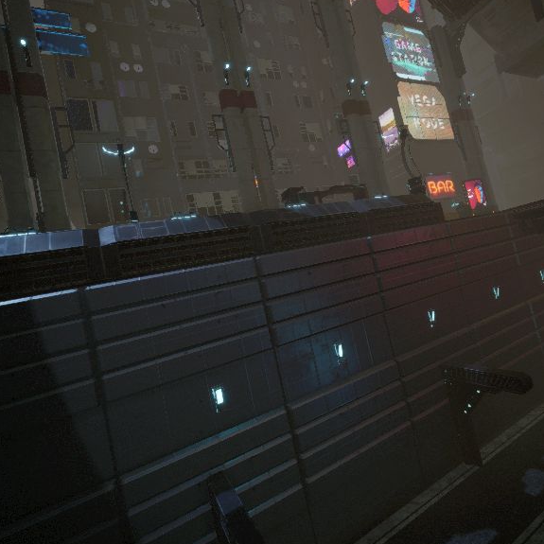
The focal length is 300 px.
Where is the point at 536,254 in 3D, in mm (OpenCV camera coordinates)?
(18027, -1193, 20785)

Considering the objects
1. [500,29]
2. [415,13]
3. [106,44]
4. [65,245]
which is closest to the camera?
[65,245]

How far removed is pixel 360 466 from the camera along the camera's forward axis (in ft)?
42.3

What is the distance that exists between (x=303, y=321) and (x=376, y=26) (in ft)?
119

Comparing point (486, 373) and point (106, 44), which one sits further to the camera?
point (106, 44)

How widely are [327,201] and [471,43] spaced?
49894mm

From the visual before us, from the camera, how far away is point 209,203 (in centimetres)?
2315

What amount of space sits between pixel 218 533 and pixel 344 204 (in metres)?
14.1

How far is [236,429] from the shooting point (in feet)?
36.2

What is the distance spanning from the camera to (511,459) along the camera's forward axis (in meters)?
15.0

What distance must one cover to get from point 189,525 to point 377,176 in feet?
70.9

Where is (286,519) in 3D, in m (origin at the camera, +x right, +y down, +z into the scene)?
(0.52, 9.16, 11.51)

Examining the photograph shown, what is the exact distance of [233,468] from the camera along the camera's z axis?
35.1ft

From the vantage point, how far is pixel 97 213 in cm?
1859

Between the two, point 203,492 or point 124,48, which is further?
point 124,48

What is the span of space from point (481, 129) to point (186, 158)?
2198 inches

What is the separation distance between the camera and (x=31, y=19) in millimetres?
13541

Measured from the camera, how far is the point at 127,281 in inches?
392

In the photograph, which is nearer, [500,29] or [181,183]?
[181,183]

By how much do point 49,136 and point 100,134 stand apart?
21.5ft

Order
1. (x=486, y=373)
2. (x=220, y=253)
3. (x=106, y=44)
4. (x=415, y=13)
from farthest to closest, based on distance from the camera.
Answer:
(x=415, y=13) → (x=106, y=44) → (x=486, y=373) → (x=220, y=253)

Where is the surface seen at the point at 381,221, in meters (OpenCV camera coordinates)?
(5.74, -2.65, 15.84)

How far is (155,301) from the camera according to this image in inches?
411
